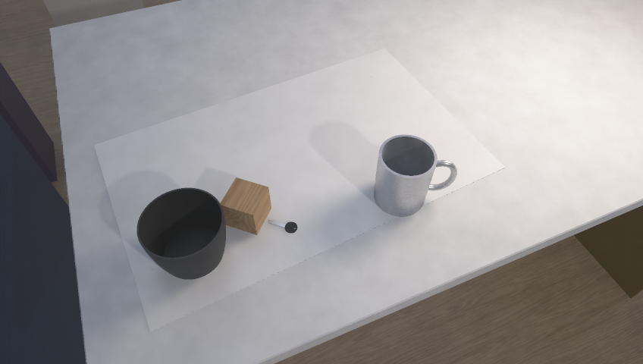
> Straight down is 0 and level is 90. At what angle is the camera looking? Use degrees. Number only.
38
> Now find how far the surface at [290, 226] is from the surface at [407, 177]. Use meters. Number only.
0.20
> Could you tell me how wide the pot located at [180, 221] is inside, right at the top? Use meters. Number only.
0.11
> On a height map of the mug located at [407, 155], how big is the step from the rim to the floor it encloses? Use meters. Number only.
0.10
